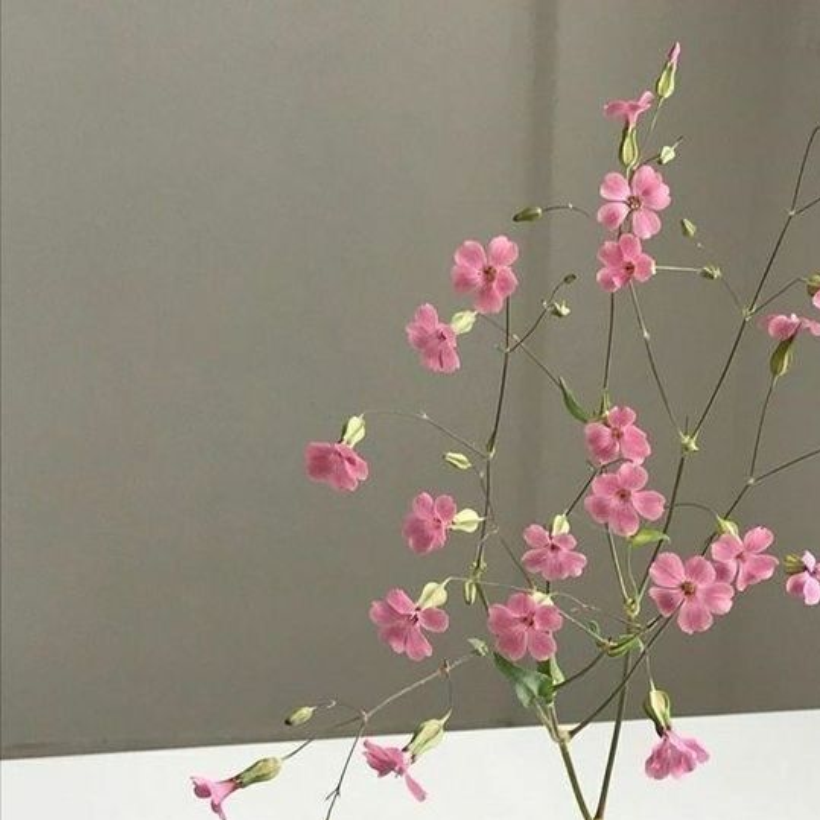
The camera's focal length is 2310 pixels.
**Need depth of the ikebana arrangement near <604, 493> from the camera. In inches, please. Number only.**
32.3

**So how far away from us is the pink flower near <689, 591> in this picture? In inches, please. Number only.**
32.0

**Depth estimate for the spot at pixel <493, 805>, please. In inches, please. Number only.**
44.1

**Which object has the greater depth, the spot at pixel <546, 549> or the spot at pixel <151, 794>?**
spot at pixel <151, 794>

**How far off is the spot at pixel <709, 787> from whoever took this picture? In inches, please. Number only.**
45.5

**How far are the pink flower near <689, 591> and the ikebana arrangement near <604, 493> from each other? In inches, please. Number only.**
1.8

